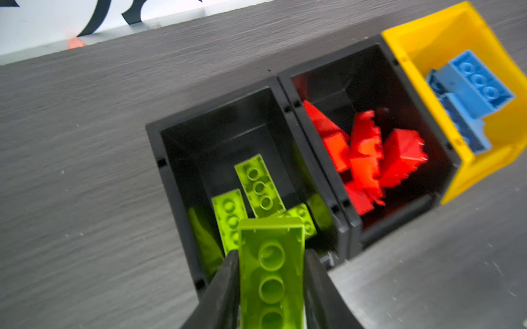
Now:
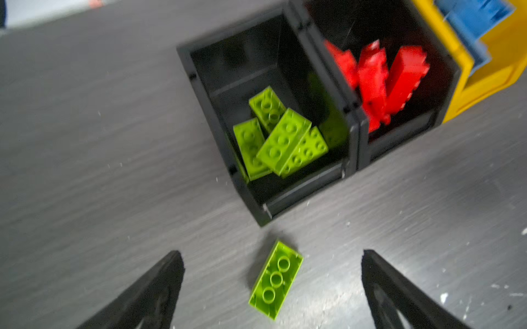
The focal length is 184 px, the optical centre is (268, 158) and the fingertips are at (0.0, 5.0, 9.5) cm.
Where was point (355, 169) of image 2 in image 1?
[346, 259]
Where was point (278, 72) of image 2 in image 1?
[268, 131]
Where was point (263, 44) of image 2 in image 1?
[252, 108]
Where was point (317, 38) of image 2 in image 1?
[305, 119]
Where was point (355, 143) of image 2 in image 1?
[344, 242]
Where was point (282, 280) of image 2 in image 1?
out of view
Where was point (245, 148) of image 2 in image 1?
[224, 217]
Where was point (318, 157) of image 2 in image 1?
[307, 238]
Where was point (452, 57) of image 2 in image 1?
[451, 146]
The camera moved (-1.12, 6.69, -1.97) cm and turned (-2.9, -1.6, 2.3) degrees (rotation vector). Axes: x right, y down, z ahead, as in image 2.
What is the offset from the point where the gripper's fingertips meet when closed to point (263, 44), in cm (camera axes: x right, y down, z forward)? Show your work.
Same point in image 1: (252, 108)
Lens distortion: small
With the camera's turn undone = (252, 108) rotated by (2.9, 1.6, -2.3) degrees = (255, 99)
Shift in y = 99 - 44 = 55 px
Pixels from centre = 99 - 158 = -59 px
Depth = (focal length · move down - pixels from centre · move ahead) / shift = (184 · 6.69 - (-59) · (-1.97)) / 55 = (1230.96 - 116.23) / 55 = 1114.73 / 55 = 20.3 cm
Right of the camera ≈ -0.5 cm
Down from the camera ≈ -11.8 cm
Offset = (right, down, depth) - fingertips = (-0.5, -11.8, 20.3) - (0.0, 5.0, 9.5) = (-0.5, -16.8, 10.8) cm
Is that point where the fingertips would close? no
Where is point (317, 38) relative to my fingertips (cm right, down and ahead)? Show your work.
Same point in image 1: (305, 119)
Lens distortion: small
With the camera's turn undone = (305, 119) rotated by (2.9, 1.6, -2.3) degrees = (309, 107)
Shift in y = 107 - 38 = 69 px
Pixels from centre = 107 - 158 = -51 px
Depth = (focal length · move down - pixels from centre · move ahead) / shift = (184 · 6.69 - (-51) · (-1.97)) / 69 = (1230.96 - 100.47) / 69 = 1130.49 / 69 = 16.4 cm
Right of the camera ≈ 4.3 cm
Down from the camera ≈ -10.0 cm
Offset = (right, down, depth) - fingertips = (4.3, -10.0, 16.4) - (0.0, 5.0, 9.5) = (4.3, -15.0, 6.9) cm
Is that point where the fingertips would close? no
